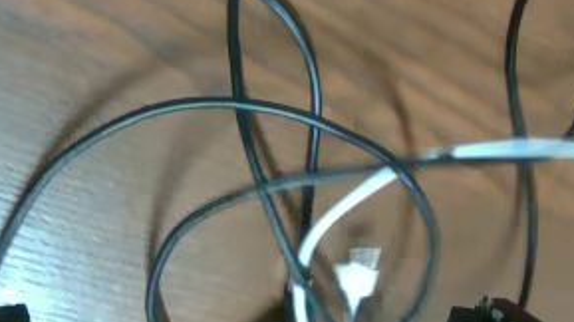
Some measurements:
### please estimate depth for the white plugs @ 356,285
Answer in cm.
I'd say 33.1 centimeters.

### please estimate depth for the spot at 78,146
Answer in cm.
I'd say 25.6 centimeters.

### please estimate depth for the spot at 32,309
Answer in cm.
I'd say 27.1 centimeters.

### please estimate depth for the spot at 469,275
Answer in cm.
I'd say 35.8 centimeters.

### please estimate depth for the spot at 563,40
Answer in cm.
I'd say 33.5 centimeters.

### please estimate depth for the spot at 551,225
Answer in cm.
I'd say 37.1 centimeters.

